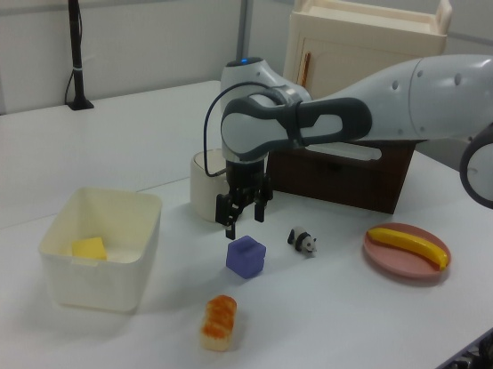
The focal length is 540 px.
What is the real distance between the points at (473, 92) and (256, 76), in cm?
37.2
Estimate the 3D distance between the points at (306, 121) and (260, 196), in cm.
33.2
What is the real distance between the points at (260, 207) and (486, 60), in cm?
55.8
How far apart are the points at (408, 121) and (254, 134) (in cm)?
22.7
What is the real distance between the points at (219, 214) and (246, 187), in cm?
7.6
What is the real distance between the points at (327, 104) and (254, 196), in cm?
36.1
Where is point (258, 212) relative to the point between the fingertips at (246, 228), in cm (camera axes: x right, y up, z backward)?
2.7, 3.5, -1.8
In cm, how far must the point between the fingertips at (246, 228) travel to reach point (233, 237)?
5.0
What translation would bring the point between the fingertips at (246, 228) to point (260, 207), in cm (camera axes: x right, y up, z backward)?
3.0, 4.4, -0.9
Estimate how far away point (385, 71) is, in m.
0.753
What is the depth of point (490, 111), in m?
0.662
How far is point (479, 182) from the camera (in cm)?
62.2
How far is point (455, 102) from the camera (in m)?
0.674
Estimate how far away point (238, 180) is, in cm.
102.9
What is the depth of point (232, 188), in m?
1.045
